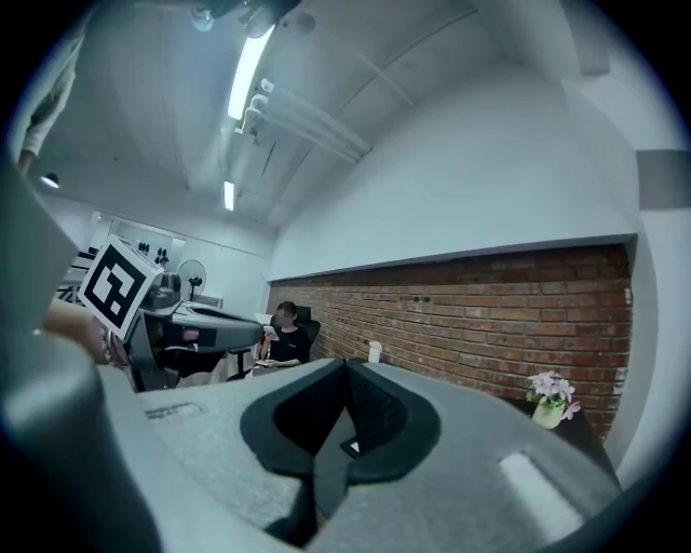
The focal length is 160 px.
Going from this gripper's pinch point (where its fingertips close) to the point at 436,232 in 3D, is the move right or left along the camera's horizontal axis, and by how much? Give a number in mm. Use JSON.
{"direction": "right", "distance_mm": 504}

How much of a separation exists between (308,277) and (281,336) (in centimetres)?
121.7

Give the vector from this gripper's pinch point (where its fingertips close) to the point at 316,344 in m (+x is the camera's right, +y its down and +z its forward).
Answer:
(-0.328, 0.720, 1.664)

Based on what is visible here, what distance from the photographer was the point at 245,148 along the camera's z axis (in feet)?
6.22

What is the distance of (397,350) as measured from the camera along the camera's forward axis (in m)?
0.97

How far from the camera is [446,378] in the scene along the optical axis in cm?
69.0

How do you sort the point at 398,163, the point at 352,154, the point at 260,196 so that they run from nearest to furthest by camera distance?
1. the point at 398,163
2. the point at 352,154
3. the point at 260,196

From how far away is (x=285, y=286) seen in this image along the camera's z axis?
3245 millimetres

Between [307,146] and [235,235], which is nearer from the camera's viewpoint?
[307,146]

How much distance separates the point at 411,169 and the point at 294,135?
1.79 m

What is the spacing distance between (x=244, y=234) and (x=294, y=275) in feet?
9.48

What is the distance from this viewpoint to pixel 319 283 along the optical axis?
2.07m

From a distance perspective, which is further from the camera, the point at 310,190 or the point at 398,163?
the point at 310,190

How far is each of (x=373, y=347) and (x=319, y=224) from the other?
5.843ft

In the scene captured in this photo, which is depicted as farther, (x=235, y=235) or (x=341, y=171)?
(x=235, y=235)

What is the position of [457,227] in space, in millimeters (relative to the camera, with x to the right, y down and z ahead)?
(567, -252, 716)

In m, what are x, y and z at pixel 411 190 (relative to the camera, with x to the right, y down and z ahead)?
(0.456, -0.598, 1.005)

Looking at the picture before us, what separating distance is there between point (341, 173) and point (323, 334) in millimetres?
2101

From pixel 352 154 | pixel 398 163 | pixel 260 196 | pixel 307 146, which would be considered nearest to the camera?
pixel 398 163

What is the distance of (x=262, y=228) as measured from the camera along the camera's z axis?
4455 millimetres

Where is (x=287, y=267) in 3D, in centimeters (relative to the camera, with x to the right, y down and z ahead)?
(-109.9, -17.8, 295.8)

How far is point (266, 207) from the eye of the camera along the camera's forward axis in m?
3.68

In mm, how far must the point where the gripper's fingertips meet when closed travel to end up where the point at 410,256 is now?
917

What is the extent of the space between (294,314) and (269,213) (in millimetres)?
3578

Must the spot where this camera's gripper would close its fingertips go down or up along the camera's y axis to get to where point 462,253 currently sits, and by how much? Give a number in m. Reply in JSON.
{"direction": "up", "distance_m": 0.169}

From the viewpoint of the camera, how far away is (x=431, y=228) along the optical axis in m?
0.84

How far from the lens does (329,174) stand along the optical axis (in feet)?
7.89
